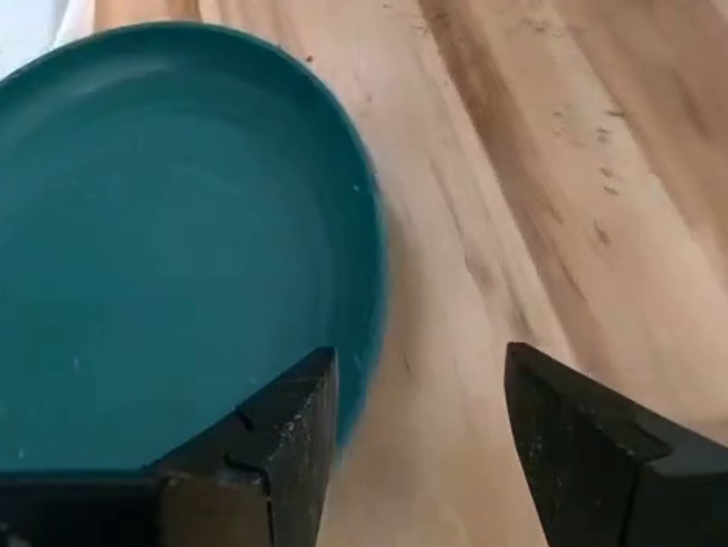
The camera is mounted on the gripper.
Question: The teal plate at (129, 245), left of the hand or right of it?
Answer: Left

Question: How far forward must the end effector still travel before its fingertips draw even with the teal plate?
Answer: Around 3.2 inches

